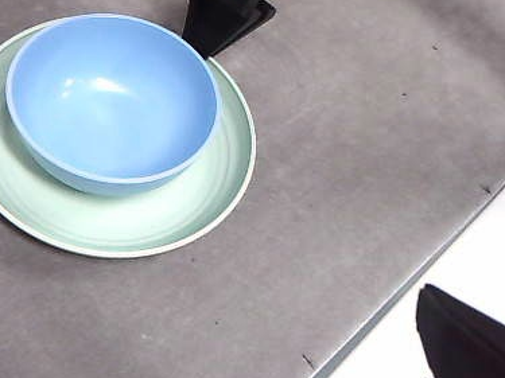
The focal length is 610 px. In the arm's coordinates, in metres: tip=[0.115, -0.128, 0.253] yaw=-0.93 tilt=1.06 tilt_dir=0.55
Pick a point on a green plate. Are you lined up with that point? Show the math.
Green plate: pixel (148, 223)
Spot straight below the gripper: below the image
Offset right in the image ≈ 0.004 m
Offset up in the image ≈ 0.169 m
Image right, in the arm's axes = (cos(yaw), sin(yaw)) = (cos(-0.93), sin(-0.93)) = (0.598, -0.802)
Image up, in the arm's axes = (-sin(yaw), cos(yaw)) = (0.802, 0.598)
Move = offset right · image right + offset up · image up = 0.004 · (0.598, -0.802) + 0.169 · (0.802, 0.598) = (0.138, 0.098) m
New position = tip + move = (0.115, -0.128) + (0.138, 0.098) = (0.253, -0.030) m
Length of the move = √(0.138² + 0.098²) = 0.169 m
Lined up (within 0.02 m)? 0.169 ≥ 0.02, so no
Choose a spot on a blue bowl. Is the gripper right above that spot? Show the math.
Blue bowl: pixel (112, 100)
Spot straight below the gripper: below the image
Offset right in the image ≈ -0.028 m
Offset up in the image ≈ 0.268 m
Image right, in the arm's axes = (cos(yaw), sin(yaw)) = (cos(-0.93), sin(-0.93)) = (0.598, -0.802)
Image up, in the arm's axes = (-sin(yaw), cos(yaw)) = (0.802, 0.598)
Move = offset right · image right + offset up · image up = -0.028 · (0.598, -0.802) + 0.268 · (0.802, 0.598) = (0.198, 0.183) m
New position = tip + move = (0.115, -0.128) + (0.198, 0.183) = (0.313, 0.055) m
Length of the move = √(0.198² + 0.183²) = 0.270 m
Lined up (within 0.02 m)? 0.270 ≥ 0.02, so no
